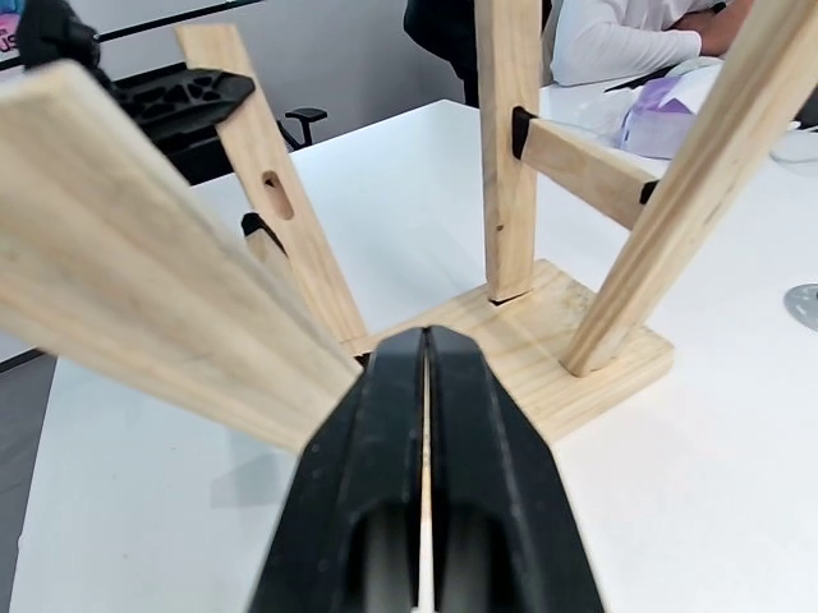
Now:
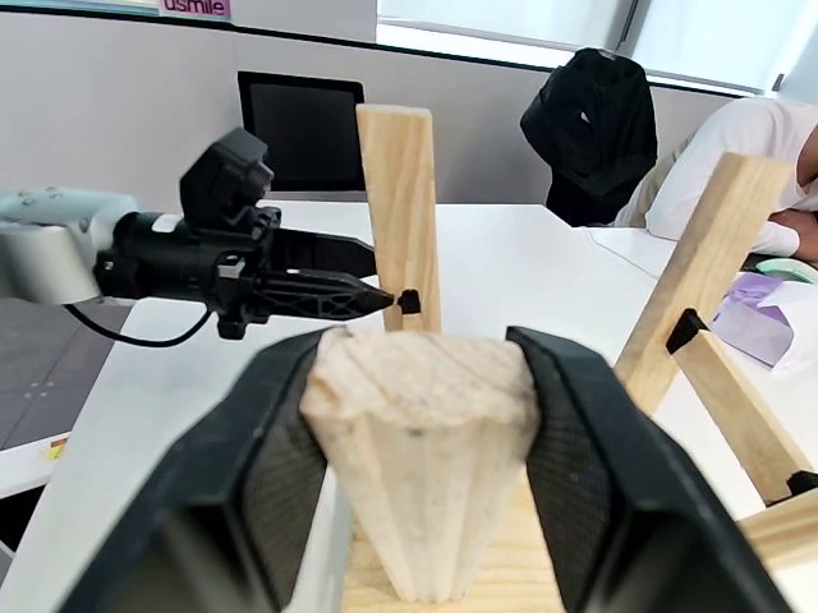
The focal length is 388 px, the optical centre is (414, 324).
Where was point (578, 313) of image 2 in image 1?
hidden
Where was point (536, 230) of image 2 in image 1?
[442, 121]
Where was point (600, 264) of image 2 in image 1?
hidden
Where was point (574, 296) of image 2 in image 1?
hidden
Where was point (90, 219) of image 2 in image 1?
out of view
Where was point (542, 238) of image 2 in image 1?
[450, 125]
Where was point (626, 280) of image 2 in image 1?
hidden
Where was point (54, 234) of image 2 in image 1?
out of view
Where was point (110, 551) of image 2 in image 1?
on the gripper
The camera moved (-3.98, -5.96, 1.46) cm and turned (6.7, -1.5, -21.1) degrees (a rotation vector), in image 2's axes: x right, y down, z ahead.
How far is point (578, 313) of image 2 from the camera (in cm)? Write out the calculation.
Same point in image 1: hidden, so can't triangulate
Estimated depth ~ 46.7 cm
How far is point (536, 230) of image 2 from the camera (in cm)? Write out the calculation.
Same point in image 1: (442, 121)
Lens distortion: small
Without the rotation = (442, 121) rotated by (-6.7, 1.5, 21.1) degrees = (510, 198)
Disparity in y = 198 - 230 = -32 px
Pixels from centre = 198 - 324 = -126 px
Depth = (focal length * move down - pixels from centre * move ahead) / disparity = (388 * (-5.96) - (-126) * 1.46) / (-32) = (-2312.48 - (-183.96)) / (-32) = -2128.52 / (-32) = 66.5 cm
